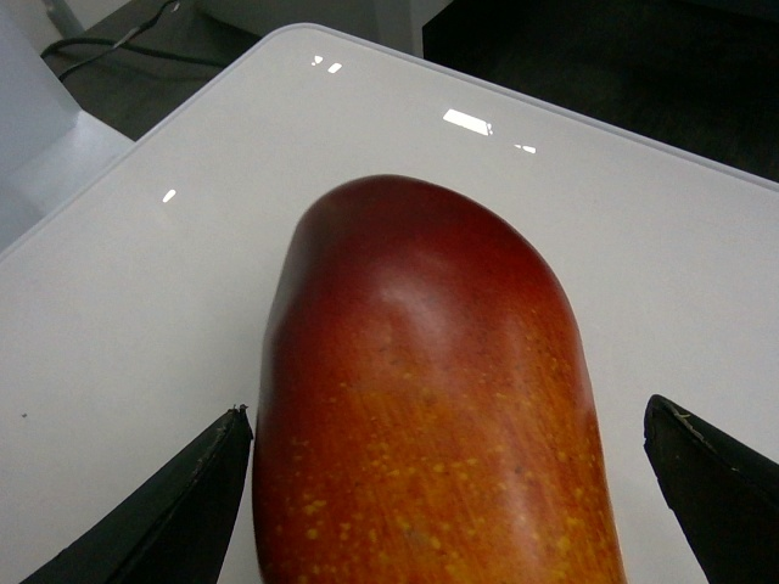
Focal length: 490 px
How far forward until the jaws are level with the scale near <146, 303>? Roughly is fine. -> About 3 inches
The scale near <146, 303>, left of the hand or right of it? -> Left
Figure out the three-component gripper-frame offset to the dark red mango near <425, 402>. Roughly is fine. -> 0 inches to the left, 1 inch up, 1 inch back
